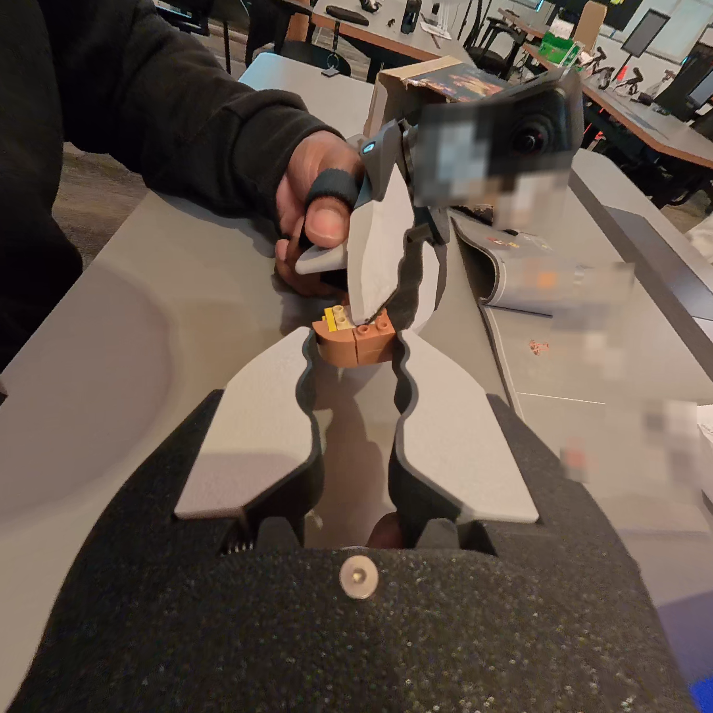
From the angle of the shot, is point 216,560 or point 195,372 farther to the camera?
point 195,372

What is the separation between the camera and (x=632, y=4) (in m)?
4.13

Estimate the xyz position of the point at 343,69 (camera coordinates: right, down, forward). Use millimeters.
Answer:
(-64, -1456, 1620)

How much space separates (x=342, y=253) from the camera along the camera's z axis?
0.15m

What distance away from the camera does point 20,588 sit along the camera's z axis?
131mm

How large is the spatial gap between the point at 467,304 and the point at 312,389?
0.784 ft

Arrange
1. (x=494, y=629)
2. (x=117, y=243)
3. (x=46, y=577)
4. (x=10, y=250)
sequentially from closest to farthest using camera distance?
(x=494, y=629) → (x=46, y=577) → (x=10, y=250) → (x=117, y=243)

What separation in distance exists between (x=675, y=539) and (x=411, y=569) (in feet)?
0.89

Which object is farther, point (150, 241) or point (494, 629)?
point (150, 241)

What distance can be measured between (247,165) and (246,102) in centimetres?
4.4

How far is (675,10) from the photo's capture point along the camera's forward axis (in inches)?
188.52

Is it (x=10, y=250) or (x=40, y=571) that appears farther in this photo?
(x=10, y=250)

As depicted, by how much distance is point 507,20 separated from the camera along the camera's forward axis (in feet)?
11.41

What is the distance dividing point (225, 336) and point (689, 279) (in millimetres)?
612

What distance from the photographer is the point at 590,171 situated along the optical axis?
0.63 m

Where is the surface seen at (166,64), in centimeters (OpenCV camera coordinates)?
(-15.5, -24.0, 26.3)

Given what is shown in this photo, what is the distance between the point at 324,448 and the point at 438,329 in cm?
14.4

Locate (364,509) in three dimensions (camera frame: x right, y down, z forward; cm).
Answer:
(0.4, 8.5, 17.8)

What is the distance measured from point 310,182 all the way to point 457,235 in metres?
0.23

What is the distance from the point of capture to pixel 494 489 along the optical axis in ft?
0.22

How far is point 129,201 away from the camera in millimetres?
1475

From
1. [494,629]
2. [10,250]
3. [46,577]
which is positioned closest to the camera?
[494,629]

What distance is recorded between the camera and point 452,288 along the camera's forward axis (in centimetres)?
31.1
